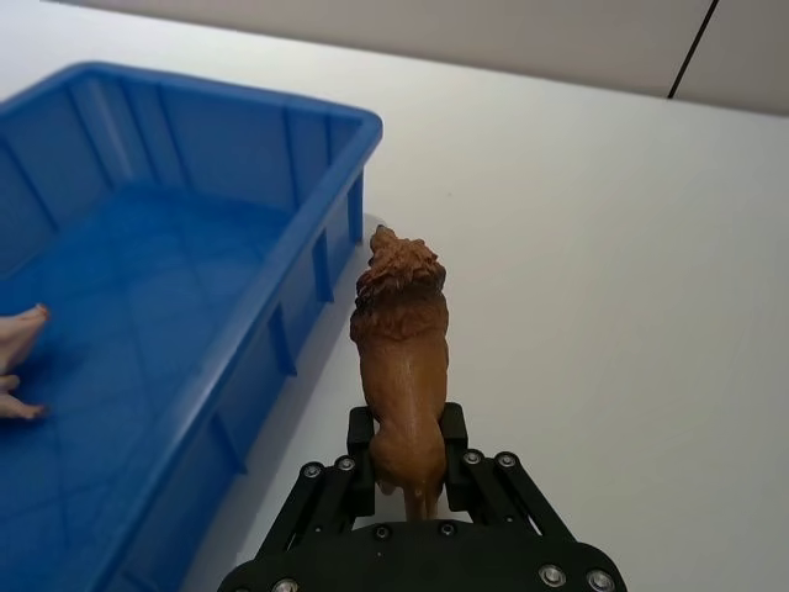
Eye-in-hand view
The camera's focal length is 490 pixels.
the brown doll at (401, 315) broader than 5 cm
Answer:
No.
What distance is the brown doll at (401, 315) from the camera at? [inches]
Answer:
6.4 in.
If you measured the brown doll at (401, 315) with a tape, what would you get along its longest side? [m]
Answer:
0.081 m.
